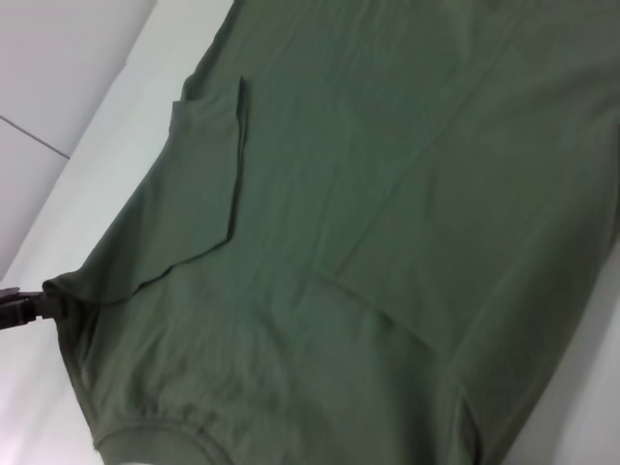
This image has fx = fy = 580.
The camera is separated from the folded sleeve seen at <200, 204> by 46.6 centimetres.
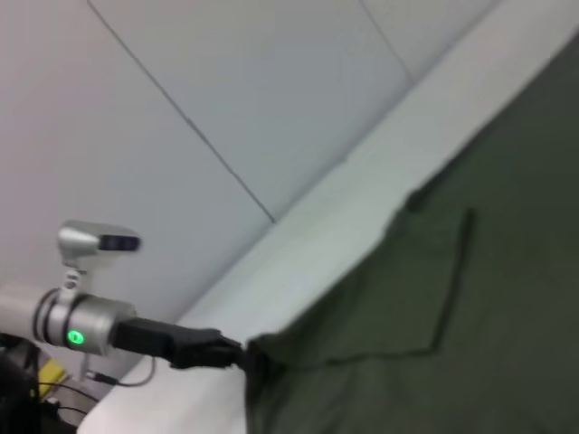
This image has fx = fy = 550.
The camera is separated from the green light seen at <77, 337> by 53.5 centimetres.
